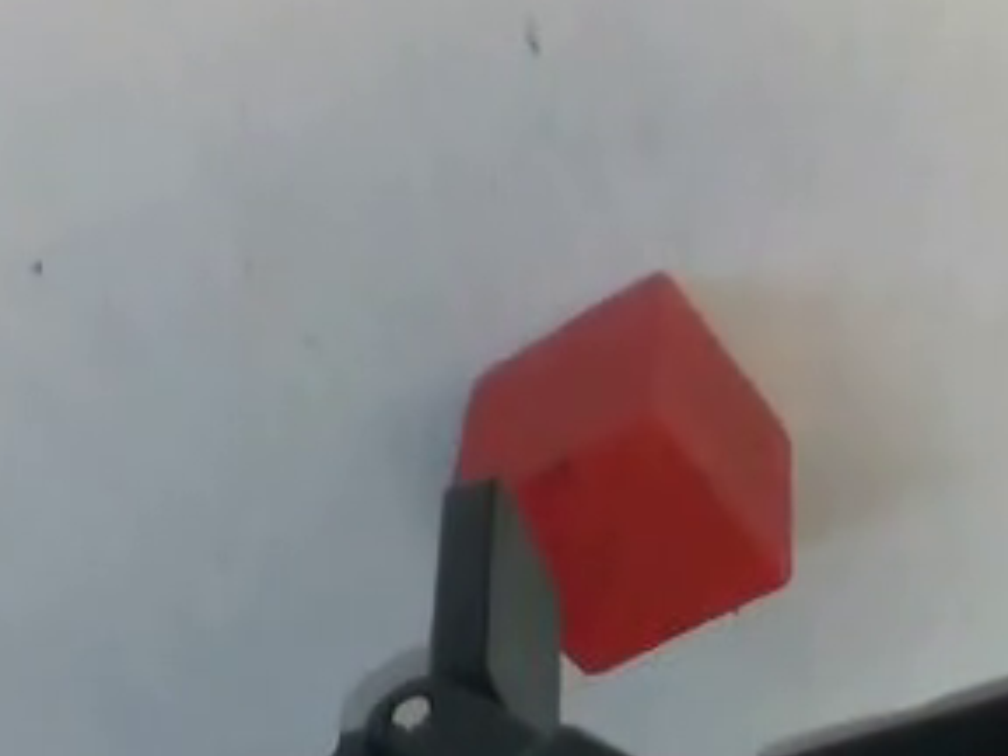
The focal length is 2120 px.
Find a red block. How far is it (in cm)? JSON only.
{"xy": [638, 453], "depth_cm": 38.7}
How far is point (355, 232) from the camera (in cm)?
42.0
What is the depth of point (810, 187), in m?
0.41
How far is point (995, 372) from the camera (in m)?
0.43
